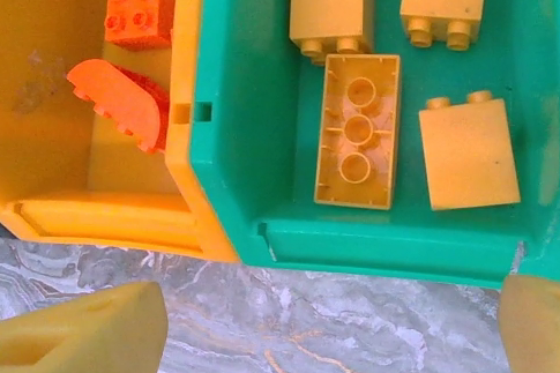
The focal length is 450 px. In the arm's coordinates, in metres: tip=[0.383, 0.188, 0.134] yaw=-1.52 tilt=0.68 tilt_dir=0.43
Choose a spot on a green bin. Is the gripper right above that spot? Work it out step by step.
Green bin: pixel (382, 246)
Spot straight below the gripper: (391, 261)
Offset right in the image ≈ -0.003 m
Offset up in the image ≈ 0.005 m
Image right, in the arm's axes = (cos(yaw), sin(yaw)) = (cos(-1.52), sin(-1.52)) = (0.051, -0.999)
Image up, in the arm's axes = (-sin(yaw), cos(yaw)) = (0.999, 0.051)
Move = offset right × image right + offset up × image up = -0.003 × (0.051, -0.999) + 0.005 × (0.999, 0.051) = (0.005, 0.003) m
Target = tip + move = (0.383, 0.188) + (0.005, 0.003) = (0.388, 0.191) m
Distance to move = √(0.005² + 0.003²) = 0.006 m
Lined up (within 0.02 m)? 0.006 < 0.02, so yes
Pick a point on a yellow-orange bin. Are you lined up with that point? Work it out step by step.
Yellow-orange bin: pixel (83, 209)
Spot straight below the gripper: (391, 261)
Offset right in the image ≈ -0.133 m
Offset up in the image ≈ 0.022 m
Image right, in the arm's axes = (cos(yaw), sin(yaw)) = (cos(-1.52), sin(-1.52)) = (0.051, -0.999)
Image up, in the arm's axes = (-sin(yaw), cos(yaw)) = (0.999, 0.051)
Move = offset right × image right + offset up × image up = -0.133 × (0.051, -0.999) + 0.022 × (0.999, 0.051) = (0.015, 0.134) m
Target = tip + move = (0.383, 0.188) + (0.015, 0.134) = (0.398, 0.322) m
Distance to move = √(0.015² + 0.134²) = 0.135 m
Lined up (within 0.02 m)? 0.135 ≥ 0.02, so no
